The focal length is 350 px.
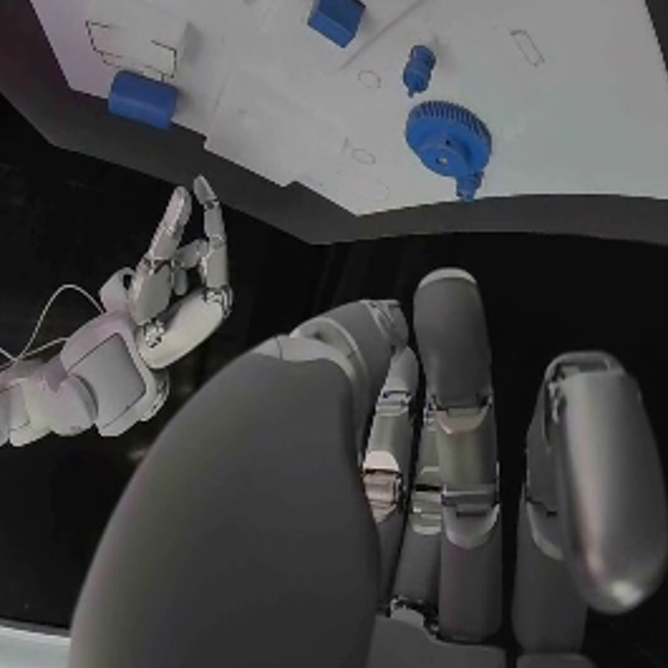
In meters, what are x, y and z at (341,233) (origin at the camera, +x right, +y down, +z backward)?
(0.013, -0.147, -0.617)

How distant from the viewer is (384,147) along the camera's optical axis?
0.282 meters

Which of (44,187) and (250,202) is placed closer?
(250,202)

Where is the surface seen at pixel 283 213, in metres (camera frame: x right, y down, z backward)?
(-0.092, -0.181, -0.623)

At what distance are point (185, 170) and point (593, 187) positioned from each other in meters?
0.569

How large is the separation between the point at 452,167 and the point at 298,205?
1.192 feet

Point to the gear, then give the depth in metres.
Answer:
(449,137), 0.208 metres

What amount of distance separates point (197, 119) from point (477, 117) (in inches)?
10.89

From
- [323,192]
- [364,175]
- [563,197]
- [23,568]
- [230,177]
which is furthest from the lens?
[23,568]

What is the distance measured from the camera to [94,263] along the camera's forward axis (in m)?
0.991

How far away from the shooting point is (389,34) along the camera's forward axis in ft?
0.540

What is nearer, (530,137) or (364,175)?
(530,137)

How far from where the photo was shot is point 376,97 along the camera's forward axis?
0.221 m

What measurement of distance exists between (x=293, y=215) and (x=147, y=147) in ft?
0.884

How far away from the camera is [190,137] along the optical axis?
410mm

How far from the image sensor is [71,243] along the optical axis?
37.88 inches

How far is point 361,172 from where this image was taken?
0.341 meters

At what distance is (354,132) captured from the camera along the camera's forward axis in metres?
0.275
